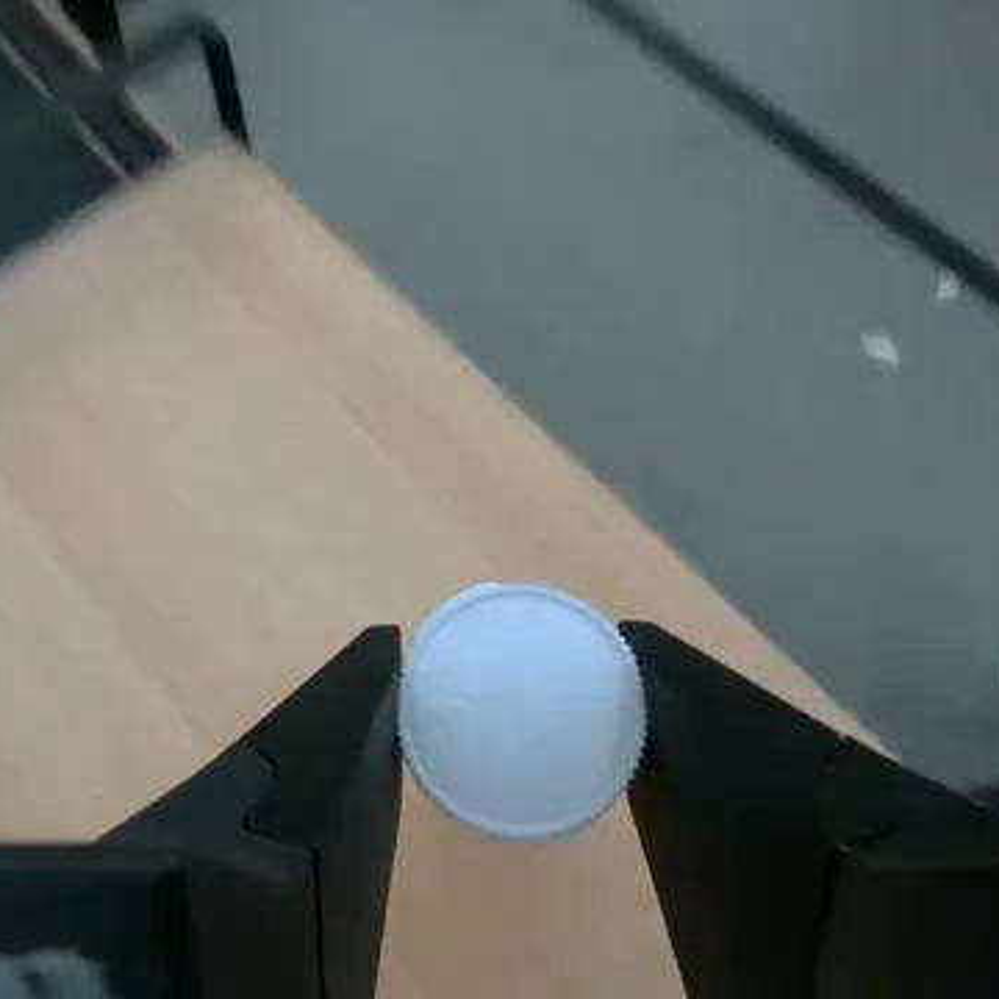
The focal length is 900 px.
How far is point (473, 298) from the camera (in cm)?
144.2
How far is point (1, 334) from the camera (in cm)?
20.3
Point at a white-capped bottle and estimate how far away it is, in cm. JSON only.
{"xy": [517, 706], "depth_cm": 9.2}
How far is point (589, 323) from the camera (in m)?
1.421
